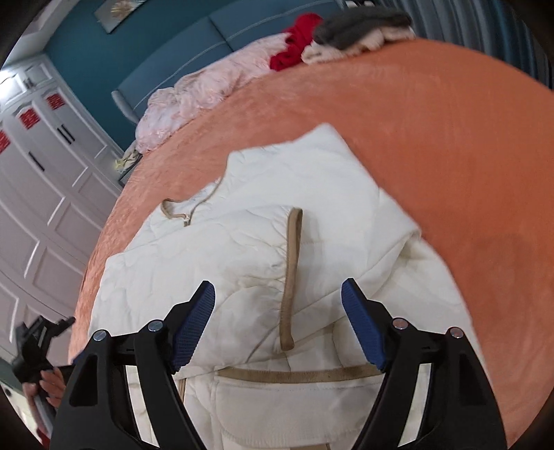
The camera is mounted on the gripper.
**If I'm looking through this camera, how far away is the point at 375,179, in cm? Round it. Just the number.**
22

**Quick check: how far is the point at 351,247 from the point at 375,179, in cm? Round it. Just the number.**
11

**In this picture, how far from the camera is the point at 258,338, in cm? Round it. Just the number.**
14

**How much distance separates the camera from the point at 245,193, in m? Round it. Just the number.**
0.26

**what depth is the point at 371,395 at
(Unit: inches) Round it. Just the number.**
3

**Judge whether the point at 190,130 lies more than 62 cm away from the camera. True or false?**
true

